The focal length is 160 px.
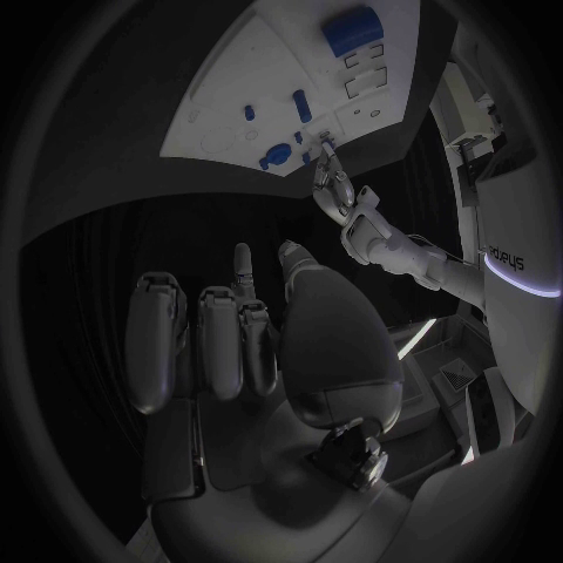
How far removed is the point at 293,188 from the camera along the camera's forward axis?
612mm

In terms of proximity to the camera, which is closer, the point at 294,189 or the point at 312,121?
the point at 312,121

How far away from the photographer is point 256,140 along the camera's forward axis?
0.253 metres

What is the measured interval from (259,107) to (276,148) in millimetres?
124

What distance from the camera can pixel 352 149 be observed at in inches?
15.16

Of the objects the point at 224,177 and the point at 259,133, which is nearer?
the point at 259,133

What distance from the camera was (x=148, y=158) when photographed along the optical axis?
179 mm

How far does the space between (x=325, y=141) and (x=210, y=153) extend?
250 millimetres

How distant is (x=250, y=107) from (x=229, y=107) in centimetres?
2.9

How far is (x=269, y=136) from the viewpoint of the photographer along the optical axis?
0.838ft

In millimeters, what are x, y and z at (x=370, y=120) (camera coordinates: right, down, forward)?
(196, -270, 233)

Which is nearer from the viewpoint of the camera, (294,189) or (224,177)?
(224,177)

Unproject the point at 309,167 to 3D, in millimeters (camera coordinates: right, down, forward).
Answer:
(102, -287, 450)

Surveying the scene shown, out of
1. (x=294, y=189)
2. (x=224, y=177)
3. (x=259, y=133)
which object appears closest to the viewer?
(x=259, y=133)

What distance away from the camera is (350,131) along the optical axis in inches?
10.97

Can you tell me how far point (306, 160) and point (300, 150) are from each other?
0.106 feet

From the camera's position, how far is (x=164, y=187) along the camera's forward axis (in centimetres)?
27.6

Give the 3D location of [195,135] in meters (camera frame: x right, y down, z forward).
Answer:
(-0.126, -0.179, 0.187)

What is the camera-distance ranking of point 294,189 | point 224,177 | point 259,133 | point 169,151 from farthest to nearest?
point 294,189 → point 224,177 → point 259,133 → point 169,151

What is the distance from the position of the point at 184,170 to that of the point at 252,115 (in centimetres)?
18.3

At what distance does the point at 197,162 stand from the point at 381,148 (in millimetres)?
547

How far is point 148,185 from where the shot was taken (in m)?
0.239

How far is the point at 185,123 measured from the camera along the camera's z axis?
0.157 metres
